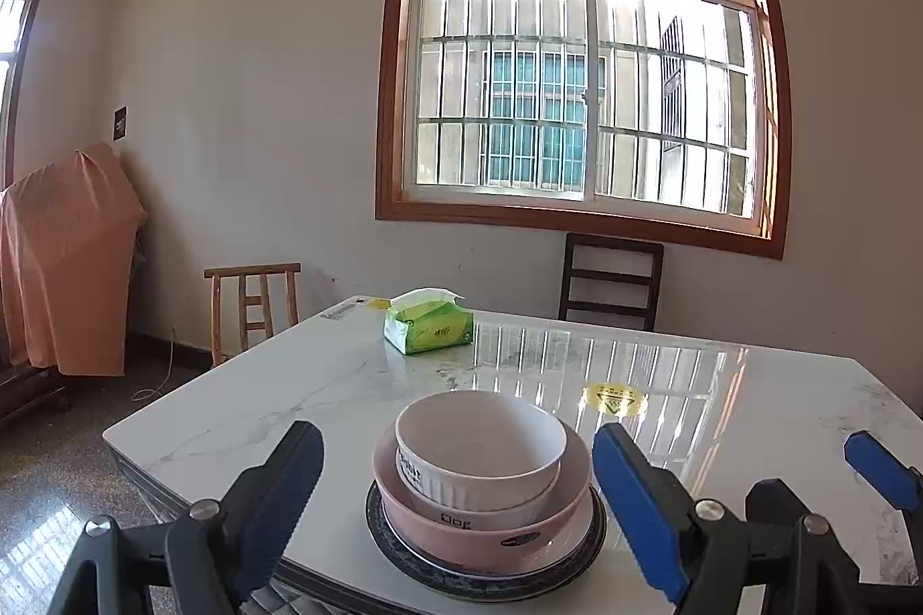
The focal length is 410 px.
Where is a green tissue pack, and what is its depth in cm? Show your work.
Position in the image: (424, 321)
Edge pixels: (384, 327), (469, 311)
Apparent size = √((469 - 384)² + (327 - 311)²) = 86 px
Actual size ≈ 15.1 cm
Distance from the camera = focal length × actual size / apparent size = 410 × 15.1 / 86 = 72.0 cm
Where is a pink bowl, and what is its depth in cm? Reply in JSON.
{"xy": [480, 551], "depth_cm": 21.3}
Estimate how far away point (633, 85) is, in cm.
130.6
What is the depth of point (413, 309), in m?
0.70
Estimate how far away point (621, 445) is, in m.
0.10
